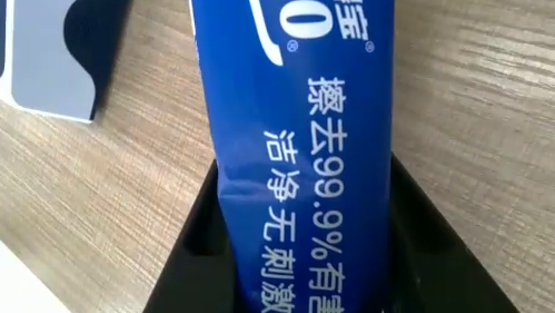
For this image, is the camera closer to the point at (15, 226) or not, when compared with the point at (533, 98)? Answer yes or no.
No.

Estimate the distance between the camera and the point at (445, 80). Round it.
Close to 0.14 m.

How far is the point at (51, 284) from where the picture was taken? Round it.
The point at (51, 284) sits about 0.25 m away.

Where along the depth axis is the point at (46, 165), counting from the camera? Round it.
The camera is 0.25 m from the point at (46, 165).

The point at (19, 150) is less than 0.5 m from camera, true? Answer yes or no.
Yes.

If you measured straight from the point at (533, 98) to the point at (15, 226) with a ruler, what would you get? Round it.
Close to 0.33 m.

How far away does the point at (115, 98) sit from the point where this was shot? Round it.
Close to 0.22 m.

